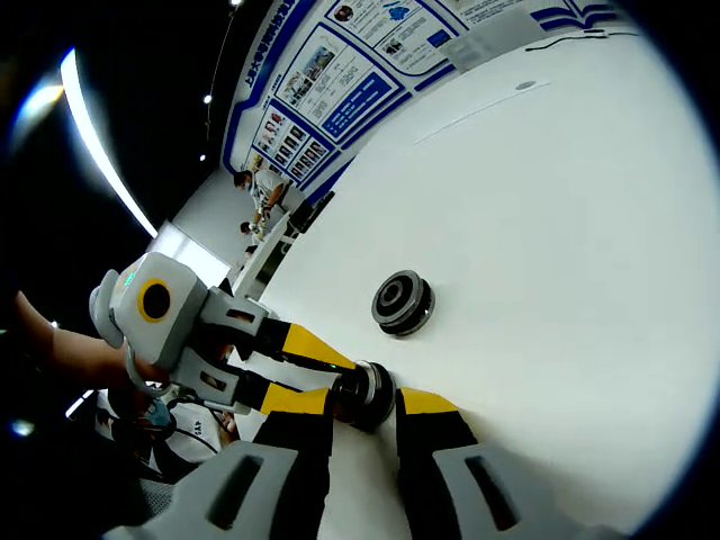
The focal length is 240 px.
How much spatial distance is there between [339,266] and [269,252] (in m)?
1.872

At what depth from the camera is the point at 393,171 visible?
0.393 m

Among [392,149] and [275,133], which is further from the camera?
[275,133]

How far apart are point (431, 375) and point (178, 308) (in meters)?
0.164

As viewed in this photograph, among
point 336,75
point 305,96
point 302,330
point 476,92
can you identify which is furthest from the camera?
point 305,96

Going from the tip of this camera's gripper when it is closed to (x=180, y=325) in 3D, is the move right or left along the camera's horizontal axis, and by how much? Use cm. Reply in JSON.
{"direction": "left", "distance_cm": 13.1}

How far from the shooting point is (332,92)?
75.22 inches

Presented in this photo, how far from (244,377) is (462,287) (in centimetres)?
14.7

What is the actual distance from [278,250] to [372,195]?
1.945 m

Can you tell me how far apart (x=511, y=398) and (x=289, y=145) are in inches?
139.43

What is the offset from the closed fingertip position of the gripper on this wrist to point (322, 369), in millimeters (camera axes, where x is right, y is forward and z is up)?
(-31, 17, 3)

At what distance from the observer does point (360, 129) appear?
2.281 meters

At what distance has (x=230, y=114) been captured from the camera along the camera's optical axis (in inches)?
98.65

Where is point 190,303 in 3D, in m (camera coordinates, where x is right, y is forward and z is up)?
(-0.124, 0.136, -0.018)

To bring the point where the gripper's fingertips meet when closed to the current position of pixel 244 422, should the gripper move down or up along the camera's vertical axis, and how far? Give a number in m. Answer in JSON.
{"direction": "down", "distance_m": 0.140}

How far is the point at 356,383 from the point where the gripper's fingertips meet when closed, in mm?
10

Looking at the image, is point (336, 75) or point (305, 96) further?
point (305, 96)

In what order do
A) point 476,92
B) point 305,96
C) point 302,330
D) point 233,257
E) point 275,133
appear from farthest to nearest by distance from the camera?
point 233,257 → point 275,133 → point 305,96 → point 476,92 → point 302,330

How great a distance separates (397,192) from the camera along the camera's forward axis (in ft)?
1.033

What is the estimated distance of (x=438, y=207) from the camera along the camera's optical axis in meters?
0.215

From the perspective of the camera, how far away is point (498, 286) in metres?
0.119

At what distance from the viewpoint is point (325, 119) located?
2.283 meters

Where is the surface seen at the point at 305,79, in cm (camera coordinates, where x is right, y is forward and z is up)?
(-62.4, 180.5, 209.6)

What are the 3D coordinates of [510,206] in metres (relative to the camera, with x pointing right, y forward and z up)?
(0.105, 0.143, 0.051)

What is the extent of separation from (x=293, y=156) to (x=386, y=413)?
362.1cm

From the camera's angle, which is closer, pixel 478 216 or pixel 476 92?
pixel 478 216

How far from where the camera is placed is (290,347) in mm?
137
